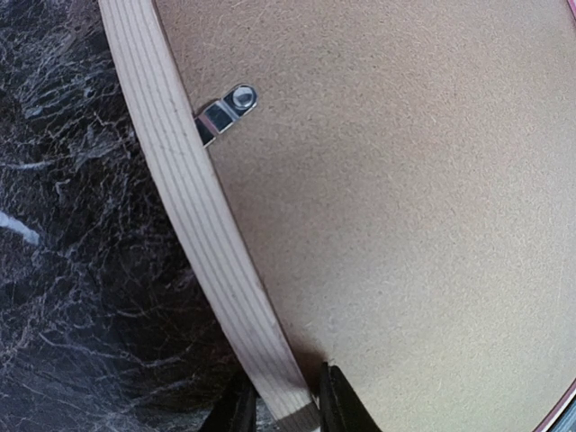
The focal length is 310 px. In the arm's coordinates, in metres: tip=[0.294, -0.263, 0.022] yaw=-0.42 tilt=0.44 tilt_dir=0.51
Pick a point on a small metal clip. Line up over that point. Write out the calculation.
Small metal clip: at (222, 112)
Spot straight below the gripper: (287, 380)
Gap right in the picture ≈ -0.017 m
Gap up in the picture ≈ 0.085 m
Picture right, in the arm's axes = (cos(yaw), sin(yaw)) = (cos(-0.42), sin(-0.42)) = (0.913, -0.408)
Picture up, in the arm's axes = (-sin(yaw), cos(yaw)) = (0.408, 0.913)
Move = gap right × picture right + gap up × picture up = -0.017 × (0.913, -0.408) + 0.085 × (0.408, 0.913) = (0.019, 0.085) m
Target = tip + move = (0.294, -0.263) + (0.019, 0.085) = (0.313, -0.178) m
Length of the move = √(0.019² + 0.085²) = 0.087 m
Already lined up (within 0.02 m)? 0.087 ≥ 0.02, so no
